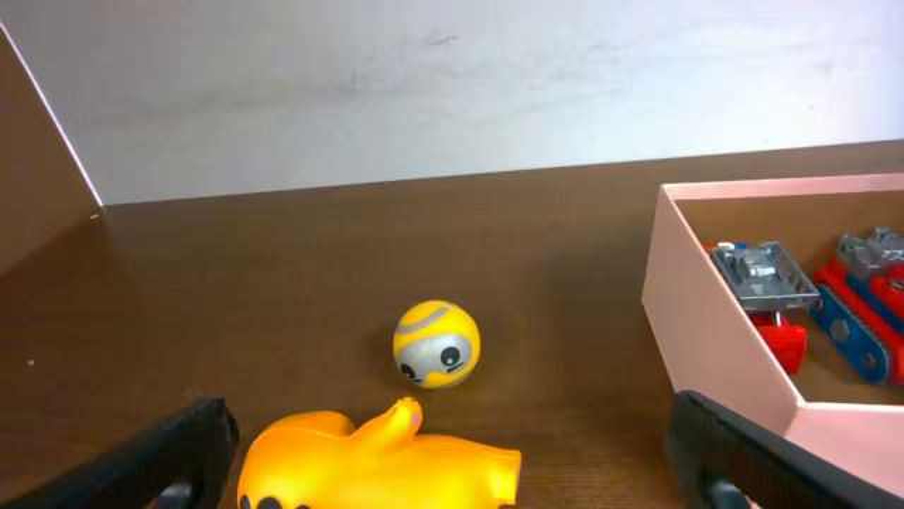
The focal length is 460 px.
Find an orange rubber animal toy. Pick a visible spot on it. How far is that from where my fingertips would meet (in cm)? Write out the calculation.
Where the fingertips would meet: pixel (448, 419), depth ≈ 9.5 cm
Orange rubber animal toy: pixel (321, 465), depth ≈ 20.7 cm
Forward = object depth − fingertip depth = 20.7 − 9.5 = 11.2 cm
Right of the fingertips ≈ -5.9 cm
Down from the fingertips ≈ 6.1 cm
Total distance = √(forward² + right² + down²) = √(11.2² + (-5.9)² + 6.1²) = 14.1 cm
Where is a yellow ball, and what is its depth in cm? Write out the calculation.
Position in the image: (438, 337)
Edge pixels: (436, 300), (436, 388)
Span in pixels = 388 − 300 = 88 px
Real span ≈ 5.8 cm
Depth = focal length × real span ÷ span in pixels = 460 × 5.8 ÷ 88 = 30.3 cm
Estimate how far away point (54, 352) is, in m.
0.40
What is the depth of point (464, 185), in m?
0.58
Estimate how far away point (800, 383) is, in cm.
29.1
